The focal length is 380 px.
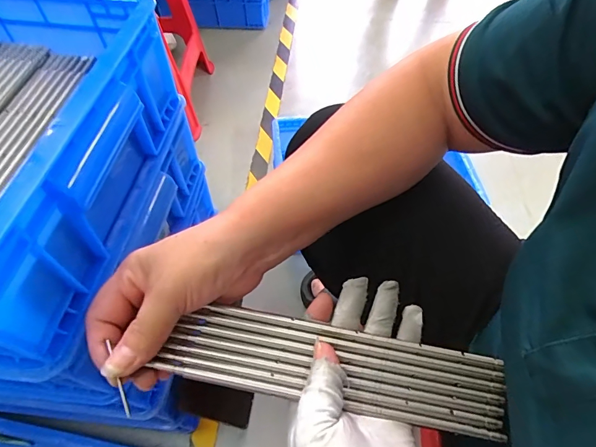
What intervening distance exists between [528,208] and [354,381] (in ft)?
2.527

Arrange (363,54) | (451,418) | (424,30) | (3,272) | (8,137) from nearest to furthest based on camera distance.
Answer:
1. (3,272)
2. (451,418)
3. (8,137)
4. (363,54)
5. (424,30)

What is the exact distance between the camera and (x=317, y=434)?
216mm

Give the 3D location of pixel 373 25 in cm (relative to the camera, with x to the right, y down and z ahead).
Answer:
(25.8, -66.9, 128.6)

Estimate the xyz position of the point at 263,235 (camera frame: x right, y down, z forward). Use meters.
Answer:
(-0.024, 0.009, 0.265)

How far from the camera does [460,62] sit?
276mm

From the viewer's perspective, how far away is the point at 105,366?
22.8 cm

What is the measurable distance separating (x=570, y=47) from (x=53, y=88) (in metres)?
0.402

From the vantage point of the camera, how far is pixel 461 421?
0.254 metres

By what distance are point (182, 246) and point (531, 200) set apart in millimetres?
834

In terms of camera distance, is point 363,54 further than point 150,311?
Yes

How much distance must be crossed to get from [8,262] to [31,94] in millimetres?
199

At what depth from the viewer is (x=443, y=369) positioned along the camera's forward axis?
27.0 centimetres

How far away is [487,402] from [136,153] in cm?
36.1

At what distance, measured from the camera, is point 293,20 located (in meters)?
1.269

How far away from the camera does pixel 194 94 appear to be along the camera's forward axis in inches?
43.74

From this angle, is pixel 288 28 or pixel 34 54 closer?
pixel 34 54

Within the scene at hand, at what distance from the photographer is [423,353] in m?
0.272

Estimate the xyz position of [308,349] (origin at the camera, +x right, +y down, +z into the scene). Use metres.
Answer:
(0.008, 0.090, 0.269)

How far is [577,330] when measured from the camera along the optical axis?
17.5 cm

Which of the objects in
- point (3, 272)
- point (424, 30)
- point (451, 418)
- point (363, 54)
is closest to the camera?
point (3, 272)

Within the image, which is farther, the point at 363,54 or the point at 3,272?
the point at 363,54

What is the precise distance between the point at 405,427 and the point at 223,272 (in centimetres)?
16.0
